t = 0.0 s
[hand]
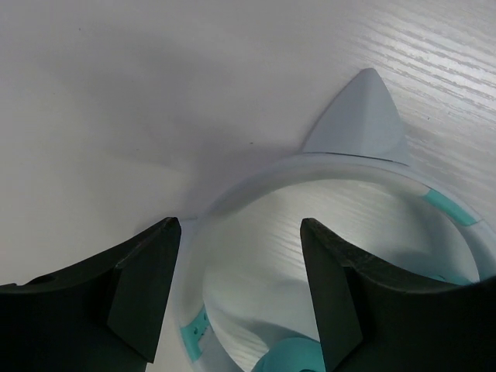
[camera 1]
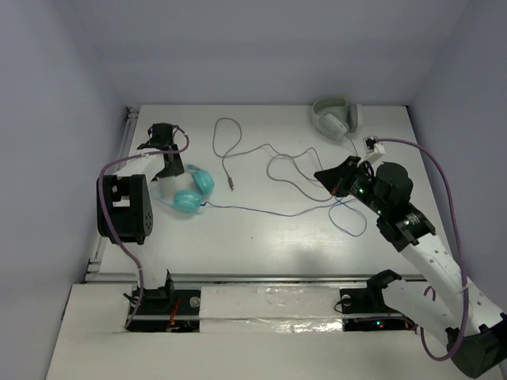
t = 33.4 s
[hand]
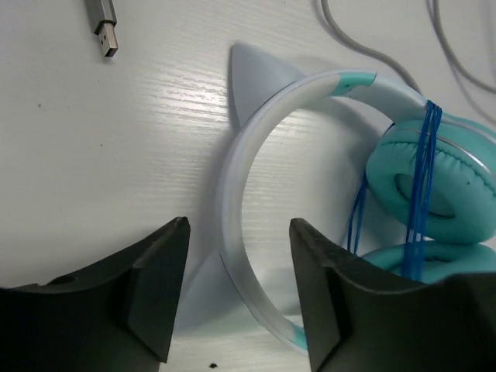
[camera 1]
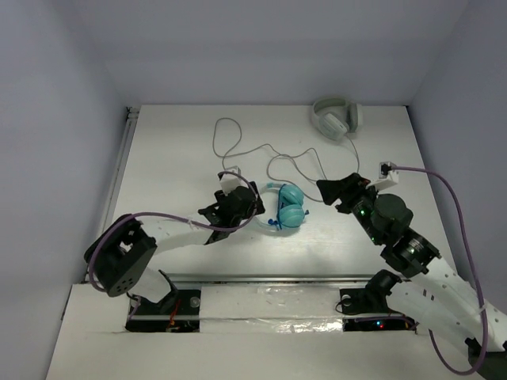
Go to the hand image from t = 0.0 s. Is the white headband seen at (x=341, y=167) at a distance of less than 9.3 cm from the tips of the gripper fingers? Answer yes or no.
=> Yes.
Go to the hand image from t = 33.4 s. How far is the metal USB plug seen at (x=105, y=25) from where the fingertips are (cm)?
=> Distance from the claw tips to the metal USB plug seen at (x=105, y=25) is estimated at 11.5 cm.
